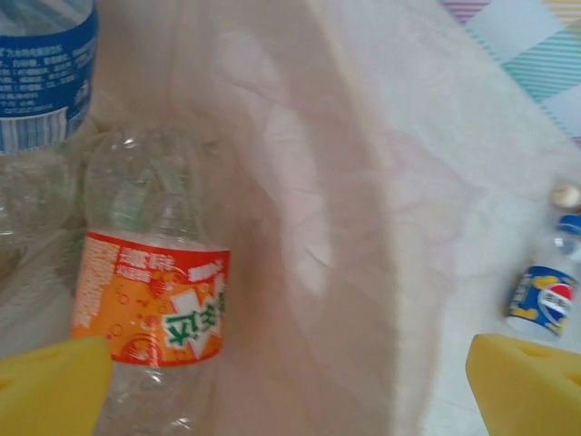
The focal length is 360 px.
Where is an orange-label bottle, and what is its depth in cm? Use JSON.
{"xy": [152, 299], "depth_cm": 12.3}
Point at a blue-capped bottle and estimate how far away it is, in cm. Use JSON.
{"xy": [541, 303], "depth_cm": 42.9}
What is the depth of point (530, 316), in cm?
42.7
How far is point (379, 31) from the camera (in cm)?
45.7
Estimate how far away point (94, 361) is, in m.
0.086
